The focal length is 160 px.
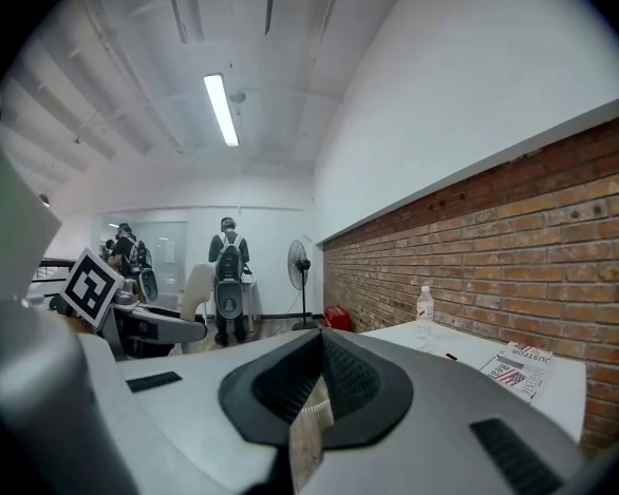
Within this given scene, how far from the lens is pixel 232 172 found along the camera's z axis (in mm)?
3000

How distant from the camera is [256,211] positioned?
299.9 cm

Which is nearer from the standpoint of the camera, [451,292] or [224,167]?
[451,292]

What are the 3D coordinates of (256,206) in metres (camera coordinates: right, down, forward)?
(-1.041, -0.801, 3.007)

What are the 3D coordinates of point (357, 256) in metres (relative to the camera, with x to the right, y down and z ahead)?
(0.499, 0.098, 1.607)

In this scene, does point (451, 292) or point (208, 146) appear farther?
point (208, 146)

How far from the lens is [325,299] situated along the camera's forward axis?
2739 mm

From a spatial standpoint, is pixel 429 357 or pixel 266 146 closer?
pixel 429 357

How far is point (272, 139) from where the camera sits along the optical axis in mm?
2566

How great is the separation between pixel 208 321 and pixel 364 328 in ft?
8.71

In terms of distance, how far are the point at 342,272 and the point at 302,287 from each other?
80.5 centimetres

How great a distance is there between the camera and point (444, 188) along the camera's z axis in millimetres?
633

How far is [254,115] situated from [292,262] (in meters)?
2.37

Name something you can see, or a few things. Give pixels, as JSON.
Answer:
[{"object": "cord", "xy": [316, 404]}]

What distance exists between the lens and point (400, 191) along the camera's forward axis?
31.14 inches

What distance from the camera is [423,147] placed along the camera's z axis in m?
0.60

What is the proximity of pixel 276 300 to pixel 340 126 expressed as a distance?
2927 millimetres

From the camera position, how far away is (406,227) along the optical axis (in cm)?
92.9
